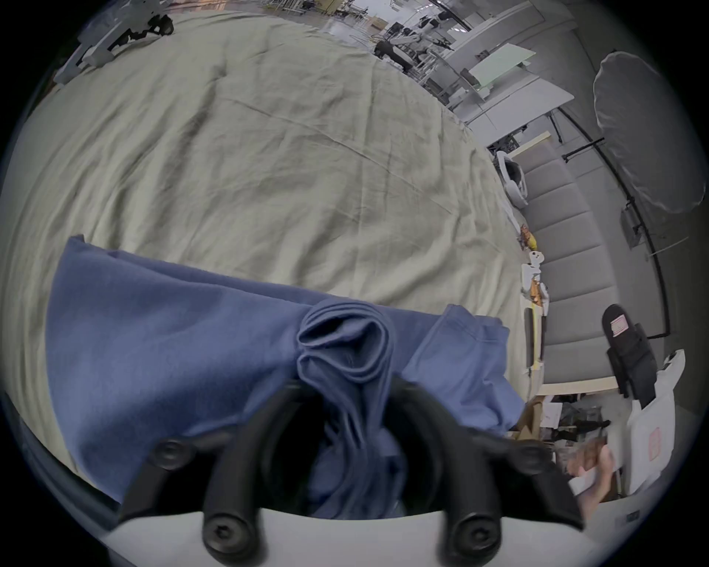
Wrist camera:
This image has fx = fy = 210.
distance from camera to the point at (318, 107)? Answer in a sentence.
Its depth is about 7.4 inches.
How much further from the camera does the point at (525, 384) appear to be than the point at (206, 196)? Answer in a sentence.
The point at (525, 384) sits 10.9 inches further back.
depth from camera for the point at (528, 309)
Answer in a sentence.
It's 17.2 inches away.
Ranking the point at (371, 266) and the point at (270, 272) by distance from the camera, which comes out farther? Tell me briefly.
The point at (371, 266).
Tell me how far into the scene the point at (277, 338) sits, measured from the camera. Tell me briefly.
About 4.1 inches.
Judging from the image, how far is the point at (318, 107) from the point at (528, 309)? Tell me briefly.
Best guess: 25.0 inches.
